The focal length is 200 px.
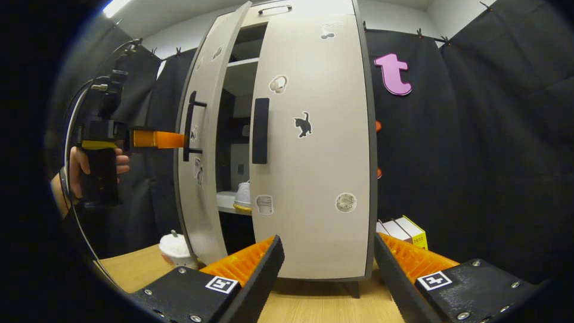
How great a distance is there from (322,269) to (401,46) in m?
1.226

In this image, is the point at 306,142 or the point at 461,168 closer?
the point at 306,142

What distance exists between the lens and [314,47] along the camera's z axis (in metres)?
0.385

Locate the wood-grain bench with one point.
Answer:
[324, 316]

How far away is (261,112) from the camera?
375 millimetres

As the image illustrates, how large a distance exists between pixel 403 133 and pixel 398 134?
0.028 m

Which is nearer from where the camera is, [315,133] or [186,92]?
[315,133]

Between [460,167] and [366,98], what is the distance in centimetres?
75.1

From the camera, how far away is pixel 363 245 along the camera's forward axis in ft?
1.201

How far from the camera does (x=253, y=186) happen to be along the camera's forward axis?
16.38 inches

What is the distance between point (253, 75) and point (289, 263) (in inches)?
25.01

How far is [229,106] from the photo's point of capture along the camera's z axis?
0.740m

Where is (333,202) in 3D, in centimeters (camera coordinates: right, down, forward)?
(9.3, 9.8, 37.5)

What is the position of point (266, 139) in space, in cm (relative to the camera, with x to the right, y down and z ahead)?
(-4.1, -4.8, 37.5)

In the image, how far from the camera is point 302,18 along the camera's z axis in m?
0.404

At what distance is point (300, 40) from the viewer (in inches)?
15.59

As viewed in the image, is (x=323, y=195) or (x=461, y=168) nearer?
(x=323, y=195)

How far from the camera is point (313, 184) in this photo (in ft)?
1.257
